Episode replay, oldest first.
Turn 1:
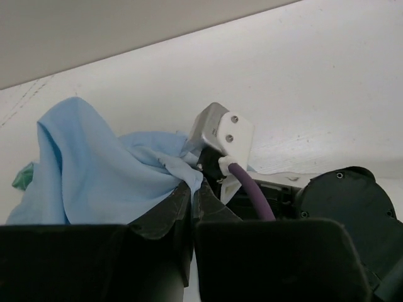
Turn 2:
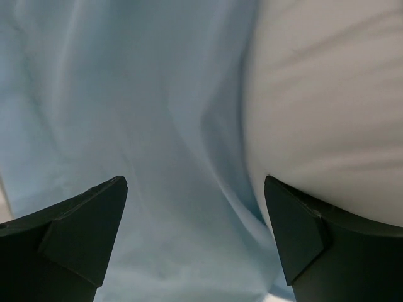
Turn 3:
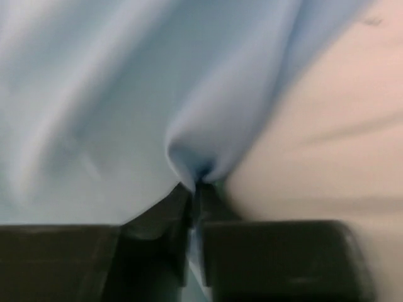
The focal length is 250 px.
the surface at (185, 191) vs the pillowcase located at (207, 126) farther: The pillowcase located at (207, 126).
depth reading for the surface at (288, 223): 3.4 centimeters.
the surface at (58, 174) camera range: 17.8 centimeters.
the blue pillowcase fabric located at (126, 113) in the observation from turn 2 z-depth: 17.4 centimeters.
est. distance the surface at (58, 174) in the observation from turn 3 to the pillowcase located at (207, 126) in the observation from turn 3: 11.8 centimeters.
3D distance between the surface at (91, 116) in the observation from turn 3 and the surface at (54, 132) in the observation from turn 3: 3.0 centimeters.
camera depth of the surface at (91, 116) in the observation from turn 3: 17.1 centimeters.
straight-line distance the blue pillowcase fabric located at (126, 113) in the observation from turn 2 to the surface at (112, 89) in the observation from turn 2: 1.9 centimeters.
